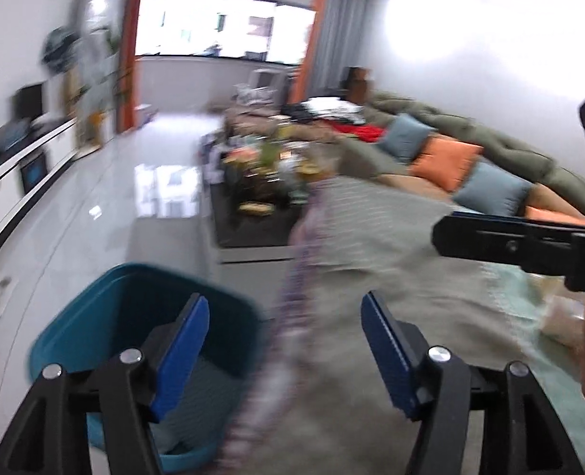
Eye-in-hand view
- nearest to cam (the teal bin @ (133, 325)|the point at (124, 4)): teal bin @ (133, 325)
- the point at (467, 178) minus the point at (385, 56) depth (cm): -123
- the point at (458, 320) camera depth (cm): 21
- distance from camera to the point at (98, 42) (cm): 193
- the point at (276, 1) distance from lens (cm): 327
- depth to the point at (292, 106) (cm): 271
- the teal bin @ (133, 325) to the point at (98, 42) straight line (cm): 310
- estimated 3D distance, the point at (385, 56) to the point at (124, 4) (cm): 305
